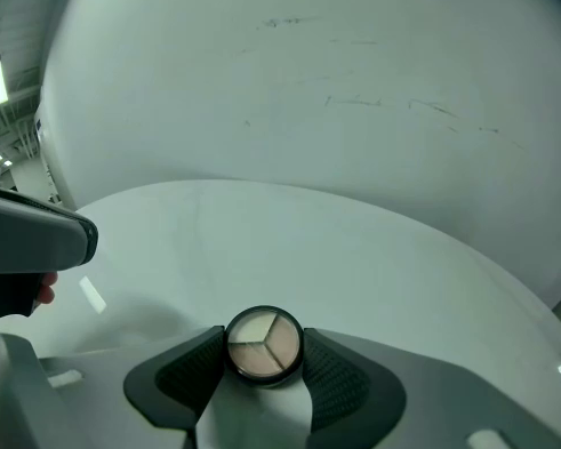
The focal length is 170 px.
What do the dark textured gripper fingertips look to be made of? They look like black rubber or a similar soft plastic.
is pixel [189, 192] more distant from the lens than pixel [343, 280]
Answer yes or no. yes
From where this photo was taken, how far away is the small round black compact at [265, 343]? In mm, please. roughly 94 millimeters
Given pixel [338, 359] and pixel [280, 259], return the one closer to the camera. pixel [338, 359]
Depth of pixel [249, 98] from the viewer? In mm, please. roughly 298 millimeters
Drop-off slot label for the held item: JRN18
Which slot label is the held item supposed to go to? It should go to the slot labeled JRN18.
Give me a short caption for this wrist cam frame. A gripper holds a small round black compact with three pale sections over a white surface.
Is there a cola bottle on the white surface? No, there's no bottle on it.
